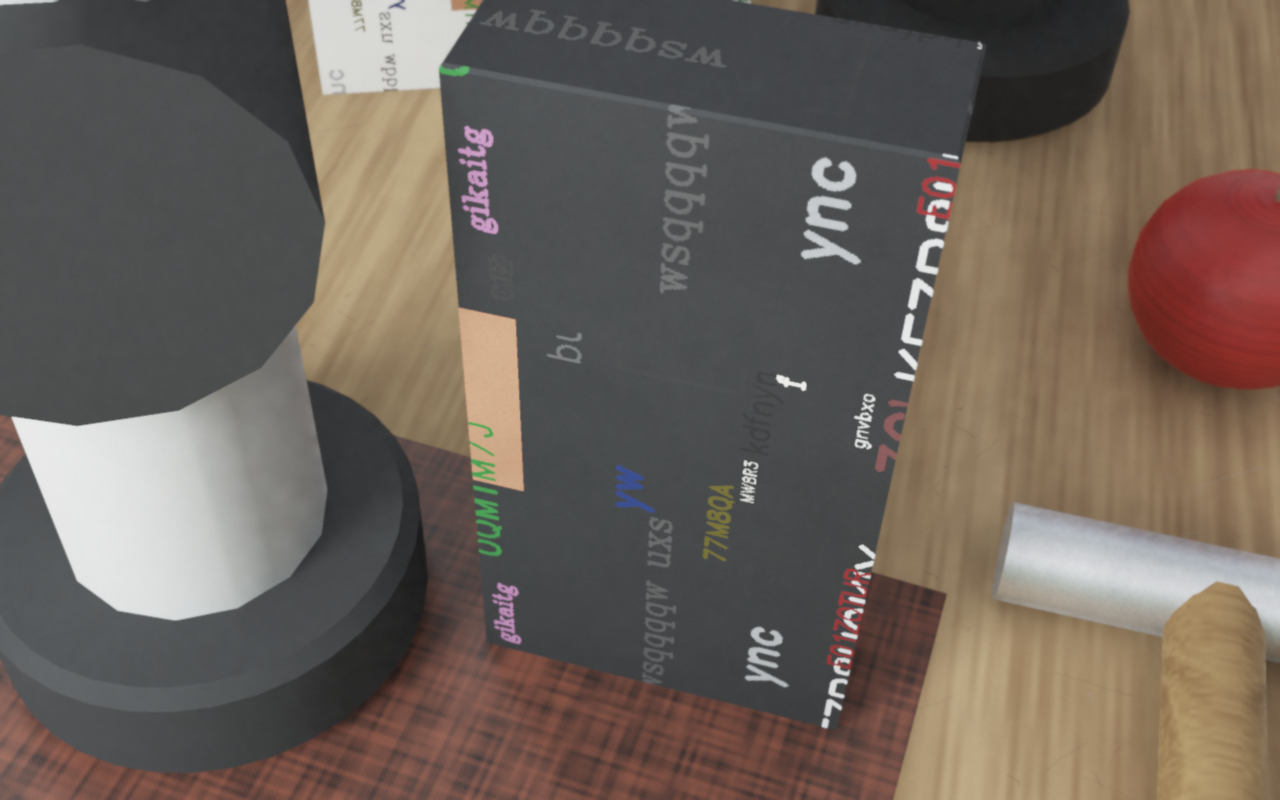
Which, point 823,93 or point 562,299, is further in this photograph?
point 562,299

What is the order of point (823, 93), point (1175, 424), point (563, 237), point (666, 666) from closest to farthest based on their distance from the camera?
point (823, 93), point (563, 237), point (666, 666), point (1175, 424)

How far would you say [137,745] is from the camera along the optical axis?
359 millimetres

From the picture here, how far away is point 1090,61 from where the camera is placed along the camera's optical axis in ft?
1.776

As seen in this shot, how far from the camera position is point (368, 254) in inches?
19.93

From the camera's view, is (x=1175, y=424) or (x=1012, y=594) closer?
(x=1012, y=594)

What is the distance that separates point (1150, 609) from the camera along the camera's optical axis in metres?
0.392

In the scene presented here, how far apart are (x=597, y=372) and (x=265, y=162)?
0.086 metres

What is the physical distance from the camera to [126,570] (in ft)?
1.146

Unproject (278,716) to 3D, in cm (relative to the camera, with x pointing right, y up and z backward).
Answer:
(-8.6, -7.5, -36.1)

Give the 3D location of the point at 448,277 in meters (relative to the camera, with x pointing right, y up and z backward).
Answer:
(-0.063, 0.040, -0.499)

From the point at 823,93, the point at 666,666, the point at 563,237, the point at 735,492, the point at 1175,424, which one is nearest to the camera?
the point at 823,93

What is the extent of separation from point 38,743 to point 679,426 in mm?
185

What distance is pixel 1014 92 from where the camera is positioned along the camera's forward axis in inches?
21.15

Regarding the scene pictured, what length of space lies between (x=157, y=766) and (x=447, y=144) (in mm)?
178

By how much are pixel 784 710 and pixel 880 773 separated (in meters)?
0.028

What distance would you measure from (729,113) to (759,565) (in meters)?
0.121

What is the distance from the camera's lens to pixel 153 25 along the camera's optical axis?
0.816 ft

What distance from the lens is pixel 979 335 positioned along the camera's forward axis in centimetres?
48.6

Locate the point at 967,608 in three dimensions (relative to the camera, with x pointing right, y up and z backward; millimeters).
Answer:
(89, -56, -412)

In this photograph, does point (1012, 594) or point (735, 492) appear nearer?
point (735, 492)

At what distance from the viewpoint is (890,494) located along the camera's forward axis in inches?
17.31

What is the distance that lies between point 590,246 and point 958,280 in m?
0.242
